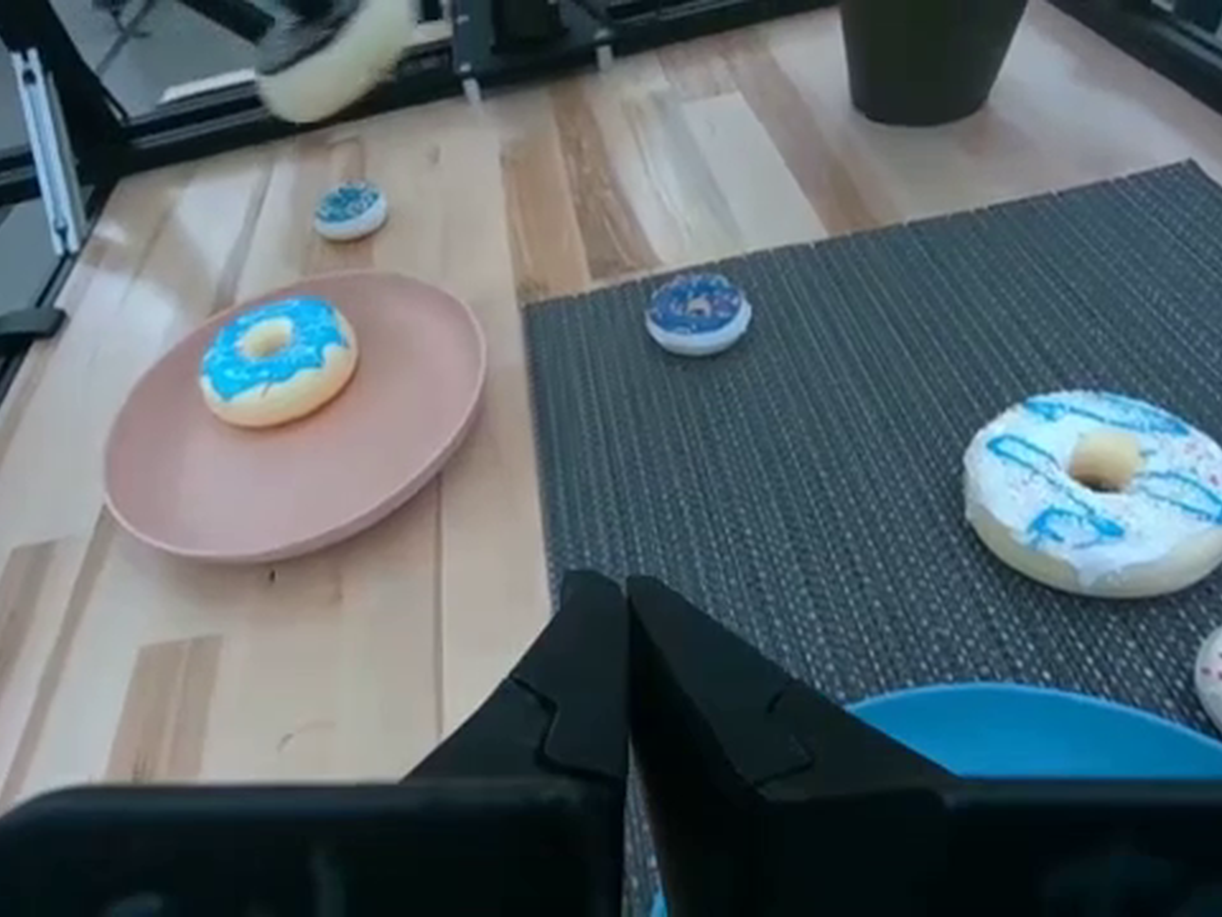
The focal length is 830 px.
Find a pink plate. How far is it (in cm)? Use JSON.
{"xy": [230, 495], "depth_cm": 39.0}
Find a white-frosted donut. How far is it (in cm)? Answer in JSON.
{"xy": [1103, 487], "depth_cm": 28.5}
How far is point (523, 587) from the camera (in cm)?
33.0
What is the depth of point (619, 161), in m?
0.540
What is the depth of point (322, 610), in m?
0.343
